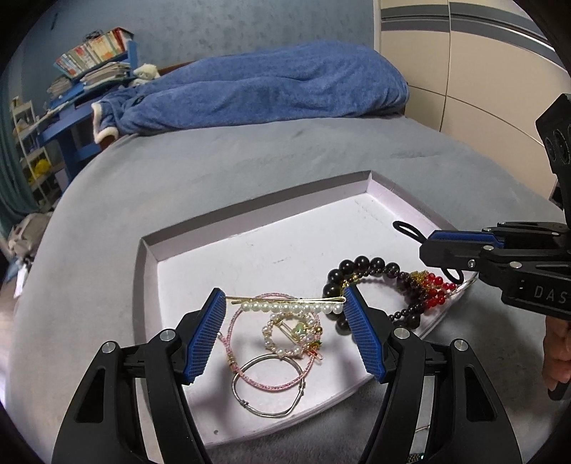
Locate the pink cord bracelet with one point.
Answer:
(266, 384)

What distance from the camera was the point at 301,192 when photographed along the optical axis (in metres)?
0.246

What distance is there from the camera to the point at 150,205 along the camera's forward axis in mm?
299

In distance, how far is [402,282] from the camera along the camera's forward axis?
0.554ft

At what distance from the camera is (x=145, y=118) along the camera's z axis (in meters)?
0.626

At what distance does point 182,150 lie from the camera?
499 millimetres

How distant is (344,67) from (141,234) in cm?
98.7

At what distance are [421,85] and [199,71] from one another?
147.9 cm

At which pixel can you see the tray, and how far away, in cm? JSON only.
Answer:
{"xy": [145, 271], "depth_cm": 17.0}

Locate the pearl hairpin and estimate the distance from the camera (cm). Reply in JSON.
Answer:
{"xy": [289, 306], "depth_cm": 11.7}

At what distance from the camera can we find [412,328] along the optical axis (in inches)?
5.46

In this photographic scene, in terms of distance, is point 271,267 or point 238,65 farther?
point 238,65

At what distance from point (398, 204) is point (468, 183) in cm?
28.3

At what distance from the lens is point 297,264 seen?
0.204m

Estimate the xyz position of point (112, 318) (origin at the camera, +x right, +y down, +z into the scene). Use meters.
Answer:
(-0.168, 0.080, 0.153)

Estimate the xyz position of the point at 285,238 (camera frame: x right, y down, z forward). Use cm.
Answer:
(0.0, 0.2, 23.0)

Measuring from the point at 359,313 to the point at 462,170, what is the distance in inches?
21.56

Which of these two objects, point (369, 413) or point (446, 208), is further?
point (446, 208)

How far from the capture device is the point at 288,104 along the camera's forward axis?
0.752m

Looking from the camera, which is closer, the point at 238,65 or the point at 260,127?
the point at 260,127
